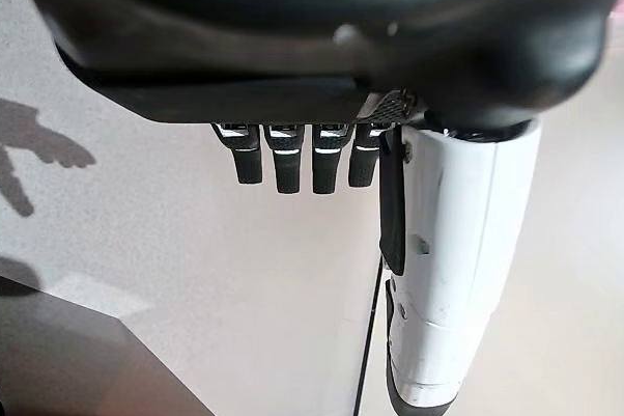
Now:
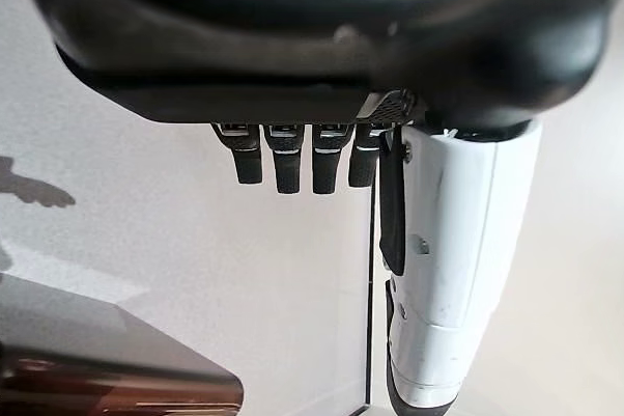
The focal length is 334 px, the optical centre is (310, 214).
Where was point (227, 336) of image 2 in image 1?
[223, 357]
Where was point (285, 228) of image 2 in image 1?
[296, 252]
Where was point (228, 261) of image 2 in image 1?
[235, 282]
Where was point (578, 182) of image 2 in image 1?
[601, 248]
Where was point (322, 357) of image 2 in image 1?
[314, 384]
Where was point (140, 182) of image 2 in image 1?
[161, 198]
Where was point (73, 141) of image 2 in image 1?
[103, 155]
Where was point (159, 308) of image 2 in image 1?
[161, 325]
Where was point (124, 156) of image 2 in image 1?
[150, 172]
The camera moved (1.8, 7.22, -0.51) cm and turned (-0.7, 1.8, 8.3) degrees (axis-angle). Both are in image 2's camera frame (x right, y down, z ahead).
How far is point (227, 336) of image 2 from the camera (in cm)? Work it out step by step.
Match in image 1: (223, 357)
Lens distortion: small
Without the rotation = (223, 357) rotated by (0.7, -1.8, -8.3) degrees = (234, 365)
Parallax in y = 365 - 336 = 29 px
Pixels from centre = 365 - 214 = 151 px
Depth = (focal length * move down - pixels from centre * move ahead) / parallax = (334 * 7.22 - 151 * (-0.51)) / 29 = (2411.48 - (-77.01)) / 29 = 2488.49 / 29 = 85.8 cm
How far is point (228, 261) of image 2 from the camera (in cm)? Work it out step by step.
Match in image 1: (235, 282)
Lens distortion: small
Without the rotation = (235, 282) rotated by (0.7, -1.8, -8.3) degrees = (235, 289)
Parallax in y = 289 - 261 = 28 px
Pixels from centre = 289 - 214 = 75 px
Depth = (focal length * move down - pixels from centre * move ahead) / parallax = (334 * 7.22 - 75 * (-0.51)) / 28 = (2411.48 - (-38.25)) / 28 = 2449.73 / 28 = 87.5 cm
